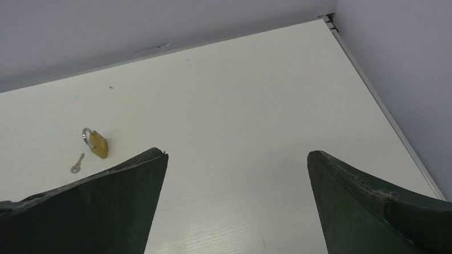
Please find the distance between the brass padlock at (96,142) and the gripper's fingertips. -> Around 0.420 m to the brass padlock at (96,142).
